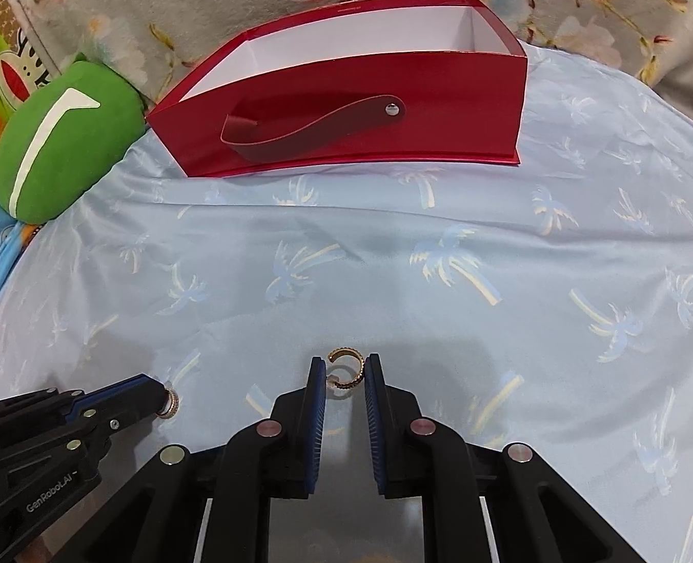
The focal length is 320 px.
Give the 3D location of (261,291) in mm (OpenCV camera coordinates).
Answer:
(-51, 6, 187)

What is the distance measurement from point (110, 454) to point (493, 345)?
0.227 meters

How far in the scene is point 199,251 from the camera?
0.220m

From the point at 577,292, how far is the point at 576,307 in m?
0.011

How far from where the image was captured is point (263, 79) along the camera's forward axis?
0.646 feet

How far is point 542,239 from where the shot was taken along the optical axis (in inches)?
6.47

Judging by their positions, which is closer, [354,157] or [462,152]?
[462,152]

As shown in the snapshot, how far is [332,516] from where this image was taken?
4.14 inches

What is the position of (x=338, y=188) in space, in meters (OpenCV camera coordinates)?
(-0.006, -0.068, 0.226)

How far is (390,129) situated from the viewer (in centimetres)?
22.3

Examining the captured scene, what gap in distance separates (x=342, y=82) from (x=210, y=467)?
8.98 inches

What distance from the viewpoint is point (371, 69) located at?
0.180 metres

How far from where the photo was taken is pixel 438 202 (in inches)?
7.99

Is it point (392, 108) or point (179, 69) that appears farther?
point (179, 69)

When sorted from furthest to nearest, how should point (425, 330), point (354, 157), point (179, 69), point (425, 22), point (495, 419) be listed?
point (179, 69)
point (425, 22)
point (354, 157)
point (425, 330)
point (495, 419)

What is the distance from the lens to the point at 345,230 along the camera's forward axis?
19.3 cm

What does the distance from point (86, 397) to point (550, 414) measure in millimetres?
223
